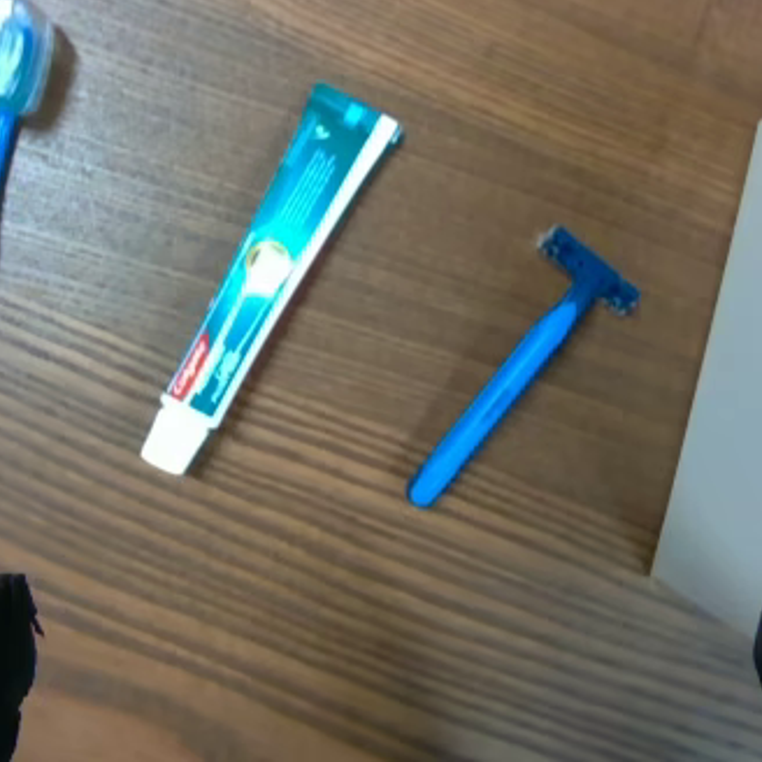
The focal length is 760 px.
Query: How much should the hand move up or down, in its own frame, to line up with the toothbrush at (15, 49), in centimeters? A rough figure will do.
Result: 5 cm up
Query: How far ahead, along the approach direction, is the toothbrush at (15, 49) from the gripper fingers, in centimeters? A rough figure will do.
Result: 18 cm
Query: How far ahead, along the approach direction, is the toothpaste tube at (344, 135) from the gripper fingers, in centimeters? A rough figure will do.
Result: 20 cm
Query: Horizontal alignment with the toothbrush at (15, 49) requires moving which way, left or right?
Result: left
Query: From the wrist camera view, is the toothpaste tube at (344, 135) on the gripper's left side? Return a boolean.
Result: true
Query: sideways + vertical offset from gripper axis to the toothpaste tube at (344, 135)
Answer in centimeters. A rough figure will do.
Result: 2 cm left; 2 cm up
